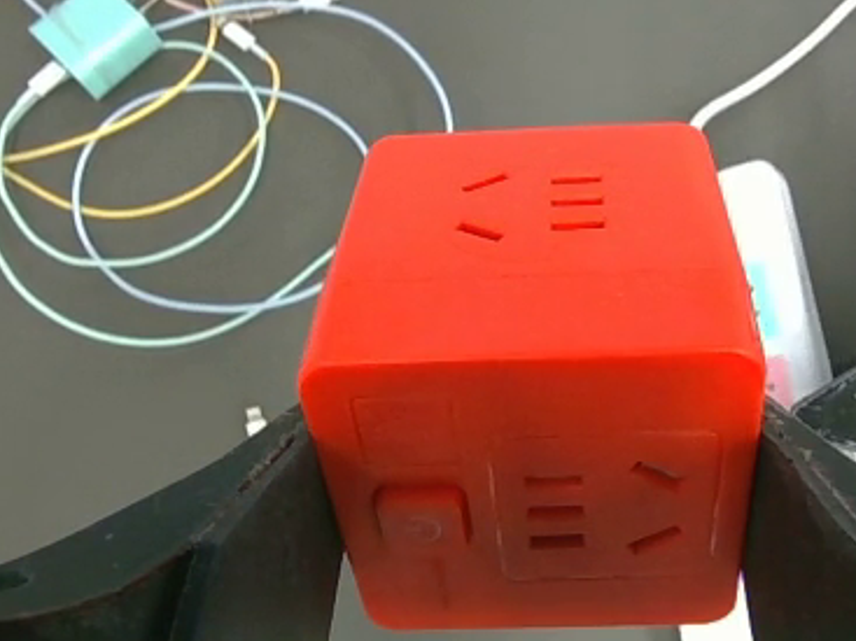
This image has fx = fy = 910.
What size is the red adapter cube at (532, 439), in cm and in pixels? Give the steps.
Physical size ≈ 7.8 cm
Opposite edges: (526, 131), (536, 623)
Size in pixels = √((536 − 526)² + (623 − 131)²) = 492 px
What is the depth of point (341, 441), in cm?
11.9
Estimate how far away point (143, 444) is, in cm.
40.3
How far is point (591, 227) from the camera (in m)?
0.130
